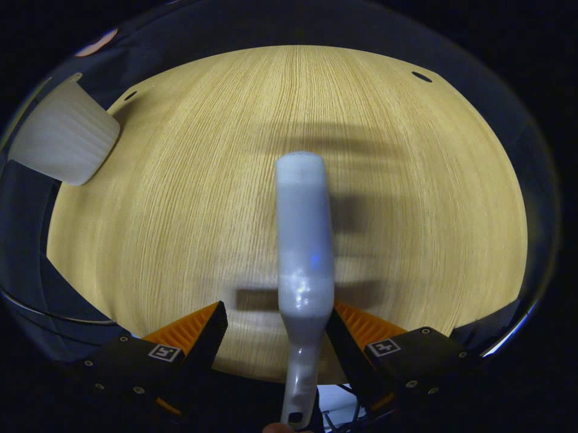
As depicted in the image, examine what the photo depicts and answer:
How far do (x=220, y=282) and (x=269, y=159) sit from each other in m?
0.139

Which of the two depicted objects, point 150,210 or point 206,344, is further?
point 150,210

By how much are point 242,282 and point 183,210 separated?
9.9 centimetres

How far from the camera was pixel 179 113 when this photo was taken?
21.2 centimetres

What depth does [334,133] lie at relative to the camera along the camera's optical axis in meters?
0.181

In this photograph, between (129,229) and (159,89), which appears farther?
(159,89)

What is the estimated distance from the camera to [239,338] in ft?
0.459

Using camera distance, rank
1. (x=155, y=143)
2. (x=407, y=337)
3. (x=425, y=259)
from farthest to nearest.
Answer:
(x=155, y=143) > (x=425, y=259) > (x=407, y=337)

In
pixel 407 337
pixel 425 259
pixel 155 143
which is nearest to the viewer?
pixel 407 337

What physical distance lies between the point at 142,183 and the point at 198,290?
0.165 meters

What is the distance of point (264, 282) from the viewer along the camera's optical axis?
0.152 m

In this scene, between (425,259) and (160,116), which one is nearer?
(425,259)

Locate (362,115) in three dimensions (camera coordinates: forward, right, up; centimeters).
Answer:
(18.6, 8.9, 13.3)

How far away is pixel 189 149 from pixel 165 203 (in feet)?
0.253

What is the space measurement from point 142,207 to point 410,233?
0.284 m

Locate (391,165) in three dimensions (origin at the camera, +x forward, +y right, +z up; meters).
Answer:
(0.166, 0.103, 0.057)

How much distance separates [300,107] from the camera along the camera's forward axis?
0.194 m

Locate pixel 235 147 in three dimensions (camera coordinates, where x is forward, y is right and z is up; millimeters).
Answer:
(185, -55, 83)

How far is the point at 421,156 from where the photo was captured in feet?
0.555

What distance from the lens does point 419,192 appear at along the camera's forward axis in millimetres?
158

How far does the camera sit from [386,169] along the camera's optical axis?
0.166 m

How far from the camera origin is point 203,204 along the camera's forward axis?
17.1 cm

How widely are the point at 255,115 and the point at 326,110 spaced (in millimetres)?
83
